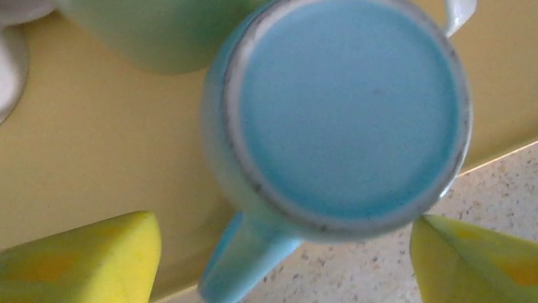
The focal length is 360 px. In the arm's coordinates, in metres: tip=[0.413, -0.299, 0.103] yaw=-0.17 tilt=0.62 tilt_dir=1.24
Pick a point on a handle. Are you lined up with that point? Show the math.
Handle: pixel (249, 248)
Where the gripper would land, going straight down: (284, 233)
Error right in the picture ≈ -0.009 m
Error up in the picture ≈ -0.003 m
Picture right, in the arm's axes = (cos(yaw), sin(yaw)) = (cos(-0.17), sin(-0.17)) = (0.986, -0.169)
Picture up, in the arm's axes = (-sin(yaw), cos(yaw)) = (0.169, 0.986)
Move = error right × picture right + error up × picture up = -0.009 × (0.986, -0.169) + (-0.003) × (0.169, 0.986) = (-0.009, -0.001) m
New position = tip + move = (0.413, -0.299) + (-0.009, -0.001) = (0.404, -0.300) m
Distance to move = √((-0.009)² + (-0.001)²) = 0.009 m
Lined up (within 0.02 m)? 0.009 < 0.02, so yes
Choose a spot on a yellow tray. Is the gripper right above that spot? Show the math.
Yellow tray: pixel (98, 143)
Where the gripper would land, going straight down: (284, 233)
Error right in the picture ≈ -0.080 m
Error up in the picture ≈ 0.025 m
Picture right, in the arm's axes = (cos(yaw), sin(yaw)) = (cos(-0.17), sin(-0.17)) = (0.986, -0.169)
Picture up, in the arm's axes = (-sin(yaw), cos(yaw)) = (0.169, 0.986)
Move = error right × picture right + error up × picture up = -0.080 × (0.986, -0.169) + 0.025 × (0.169, 0.986) = (-0.075, 0.038) m
New position = tip + move = (0.413, -0.299) + (-0.075, 0.038) = (0.338, -0.261) m
Distance to move = √((-0.075)² + 0.038²) = 0.084 m
Lined up (within 0.02 m)? 0.084 ≥ 0.02, so no
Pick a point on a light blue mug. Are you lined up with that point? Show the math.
Light blue mug: pixel (338, 108)
Where the gripper would land, going straight down: (284, 233)
Error right in the picture ≈ 0.010 m
Error up in the picture ≈ 0.030 m
Picture right, in the arm's axes = (cos(yaw), sin(yaw)) = (cos(-0.17), sin(-0.17)) = (0.986, -0.169)
Picture up, in the arm's axes = (-sin(yaw), cos(yaw)) = (0.169, 0.986)
Move = error right × picture right + error up × picture up = 0.010 × (0.986, -0.169) + 0.030 × (0.169, 0.986) = (0.015, 0.028) m
New position = tip + move = (0.413, -0.299) + (0.015, 0.028) = (0.428, -0.271) m
Distance to move = √(0.015² + 0.028²) = 0.032 m
Lined up (within 0.02 m)? 0.032 ≥ 0.02, so no
